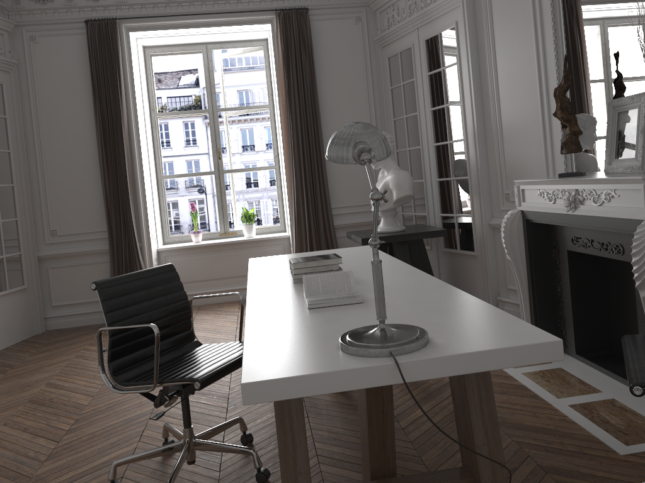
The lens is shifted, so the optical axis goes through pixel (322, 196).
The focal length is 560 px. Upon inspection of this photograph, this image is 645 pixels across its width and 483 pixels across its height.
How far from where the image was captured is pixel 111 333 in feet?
7.63

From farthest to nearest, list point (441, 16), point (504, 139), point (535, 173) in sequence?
point (441, 16)
point (504, 139)
point (535, 173)

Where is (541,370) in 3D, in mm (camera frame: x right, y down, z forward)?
(1314, 1045, 3342)

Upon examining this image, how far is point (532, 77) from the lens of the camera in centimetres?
412

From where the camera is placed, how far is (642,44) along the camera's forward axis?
8.89 feet

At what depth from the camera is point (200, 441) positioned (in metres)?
2.46

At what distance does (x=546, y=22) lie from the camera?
3950mm

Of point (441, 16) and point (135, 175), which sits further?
point (135, 175)

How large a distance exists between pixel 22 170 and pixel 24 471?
3.64 meters

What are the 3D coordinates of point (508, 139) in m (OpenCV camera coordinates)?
(1.47, -0.45, 4.42)

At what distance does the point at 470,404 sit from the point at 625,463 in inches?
36.0

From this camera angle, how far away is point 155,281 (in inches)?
103

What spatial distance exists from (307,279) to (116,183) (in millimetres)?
3920

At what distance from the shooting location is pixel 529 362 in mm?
1552

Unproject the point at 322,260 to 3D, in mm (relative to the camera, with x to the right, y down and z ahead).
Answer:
(2, 332, 2874)

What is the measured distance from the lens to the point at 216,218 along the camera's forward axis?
371 inches

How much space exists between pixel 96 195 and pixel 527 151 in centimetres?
423

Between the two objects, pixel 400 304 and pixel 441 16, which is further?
pixel 441 16

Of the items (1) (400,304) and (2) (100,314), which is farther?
(2) (100,314)

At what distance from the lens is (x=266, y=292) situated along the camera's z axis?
8.77 ft

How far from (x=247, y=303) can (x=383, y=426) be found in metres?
0.83

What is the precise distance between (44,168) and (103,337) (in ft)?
6.14

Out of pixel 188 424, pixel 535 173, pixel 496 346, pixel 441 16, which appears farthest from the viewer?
pixel 441 16
